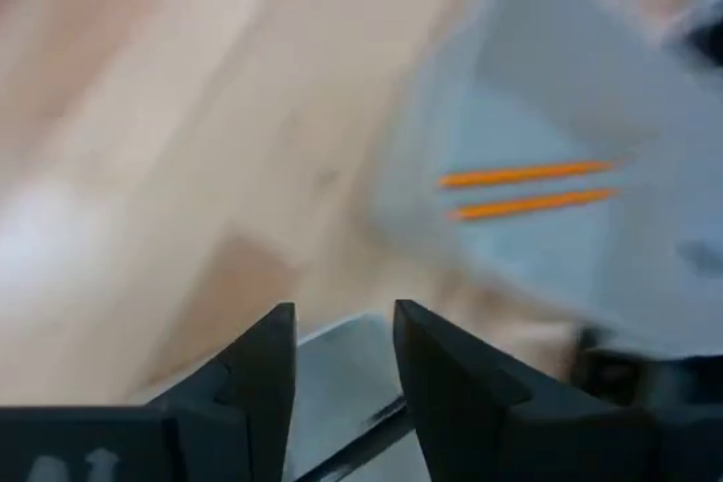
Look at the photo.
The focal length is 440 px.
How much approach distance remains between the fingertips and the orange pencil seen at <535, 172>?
about 19.2 centimeters

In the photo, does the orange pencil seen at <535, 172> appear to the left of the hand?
nope

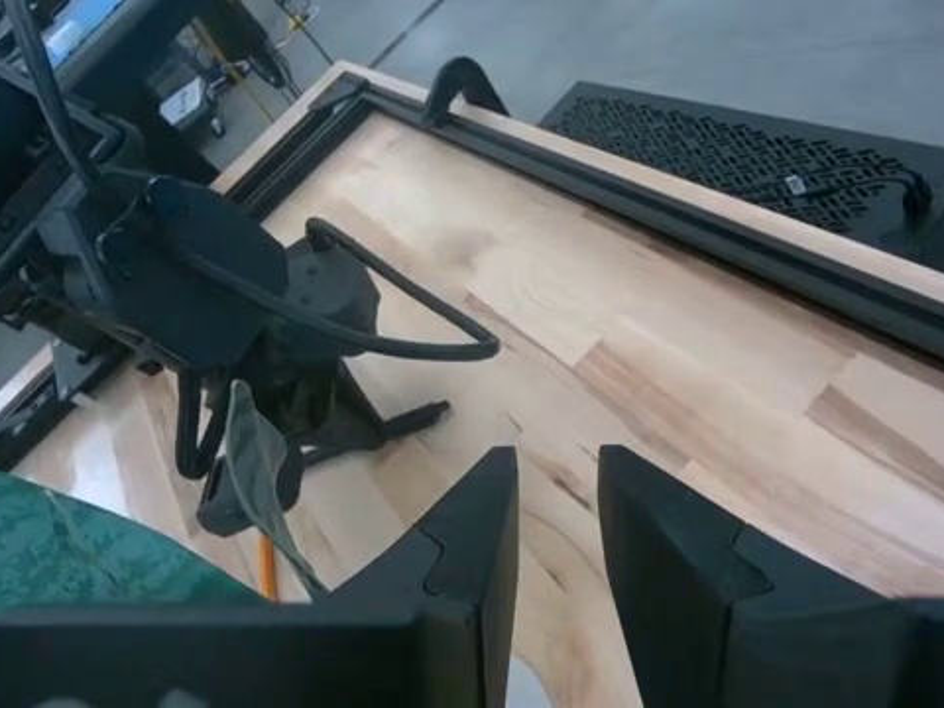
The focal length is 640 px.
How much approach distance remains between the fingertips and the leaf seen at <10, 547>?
about 4.8 centimeters

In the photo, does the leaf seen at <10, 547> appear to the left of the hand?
yep

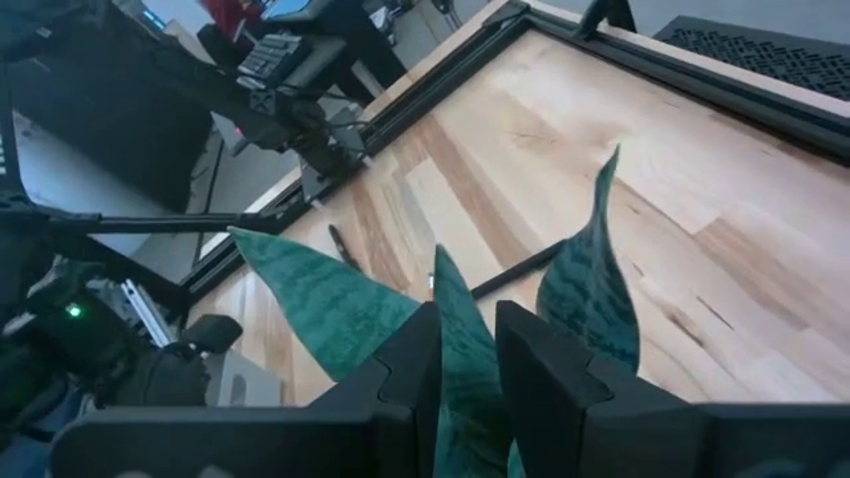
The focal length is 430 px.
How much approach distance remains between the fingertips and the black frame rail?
about 21.7 centimeters

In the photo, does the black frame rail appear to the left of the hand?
nope

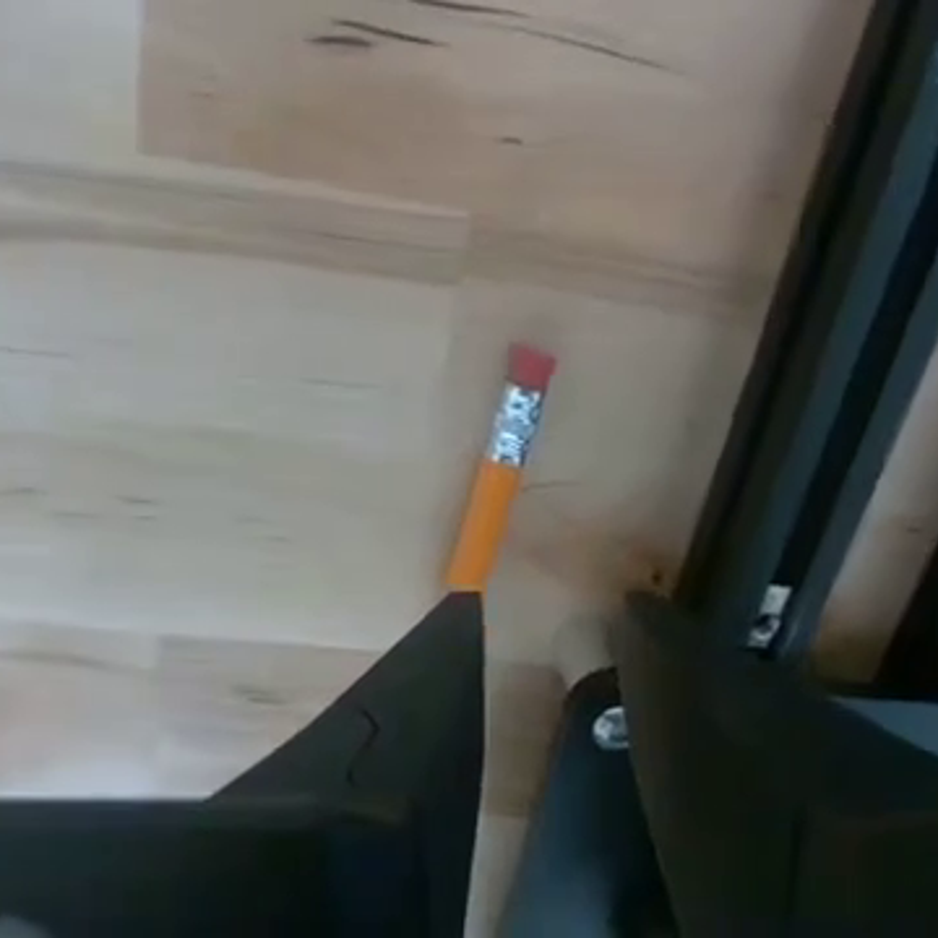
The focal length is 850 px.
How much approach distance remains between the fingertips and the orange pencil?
about 5.3 centimeters

